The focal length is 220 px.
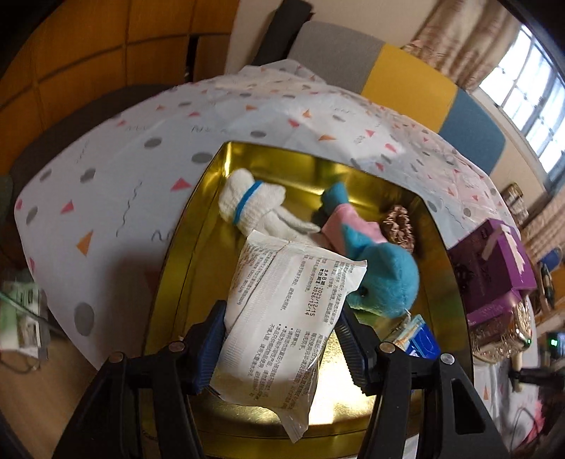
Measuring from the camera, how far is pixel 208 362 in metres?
0.076

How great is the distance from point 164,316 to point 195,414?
0.260 feet

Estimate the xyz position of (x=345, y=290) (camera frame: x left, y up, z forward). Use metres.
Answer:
(-0.034, -0.023, 0.109)

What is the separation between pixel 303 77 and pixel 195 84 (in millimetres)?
492

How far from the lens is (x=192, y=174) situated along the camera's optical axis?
0.252 meters

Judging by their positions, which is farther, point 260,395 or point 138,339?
point 138,339

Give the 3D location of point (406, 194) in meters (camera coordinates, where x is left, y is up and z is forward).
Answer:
(-0.180, 0.075, 0.267)

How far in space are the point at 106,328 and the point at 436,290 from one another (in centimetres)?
34.8

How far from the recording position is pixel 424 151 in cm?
60.5

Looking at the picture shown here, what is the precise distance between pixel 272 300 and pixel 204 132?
0.324m

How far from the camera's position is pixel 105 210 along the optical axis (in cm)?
19.1

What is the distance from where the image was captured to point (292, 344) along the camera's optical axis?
9.4 cm

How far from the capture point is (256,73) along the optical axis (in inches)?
25.21

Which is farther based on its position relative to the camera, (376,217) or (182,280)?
(376,217)

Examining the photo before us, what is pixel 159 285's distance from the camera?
116 mm

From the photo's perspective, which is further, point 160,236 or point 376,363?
point 160,236

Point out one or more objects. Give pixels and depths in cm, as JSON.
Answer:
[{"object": "shiny gold tin", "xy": [198, 226], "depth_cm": 19.1}, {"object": "white glove", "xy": [247, 205], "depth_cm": 17.8}, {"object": "blue plush toy", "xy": [381, 275], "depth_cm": 14.5}, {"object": "white printed packet", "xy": [283, 318], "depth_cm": 10.0}]

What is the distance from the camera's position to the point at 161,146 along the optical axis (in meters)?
0.274
